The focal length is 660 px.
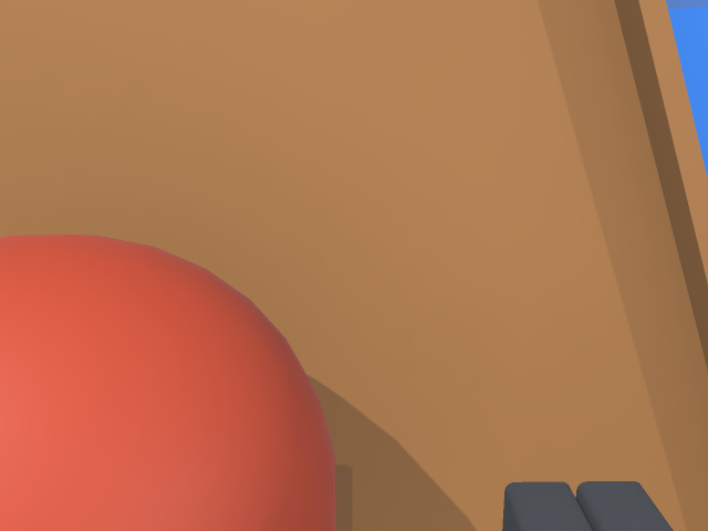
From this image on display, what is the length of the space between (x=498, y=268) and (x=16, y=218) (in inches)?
3.08

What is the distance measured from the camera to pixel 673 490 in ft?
0.40

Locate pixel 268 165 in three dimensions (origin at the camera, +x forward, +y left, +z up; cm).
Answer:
(10.5, 1.4, 1.6)

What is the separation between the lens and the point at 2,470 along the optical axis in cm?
5.3

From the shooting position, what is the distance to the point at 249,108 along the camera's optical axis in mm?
103

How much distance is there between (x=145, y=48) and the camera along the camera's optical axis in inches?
3.97

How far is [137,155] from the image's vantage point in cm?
10.5

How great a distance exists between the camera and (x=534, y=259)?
109mm

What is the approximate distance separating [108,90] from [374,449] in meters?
0.07

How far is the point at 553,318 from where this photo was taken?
4.41 inches

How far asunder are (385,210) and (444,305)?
0.063ft

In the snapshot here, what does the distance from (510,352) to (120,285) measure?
0.07 meters

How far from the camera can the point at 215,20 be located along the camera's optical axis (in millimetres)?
100

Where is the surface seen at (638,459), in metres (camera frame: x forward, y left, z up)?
(0.119, -0.052, -0.035)

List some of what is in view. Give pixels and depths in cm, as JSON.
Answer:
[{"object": "ball", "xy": [102, 396], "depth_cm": 5.8}, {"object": "tray", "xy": [386, 222], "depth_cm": 10.8}]
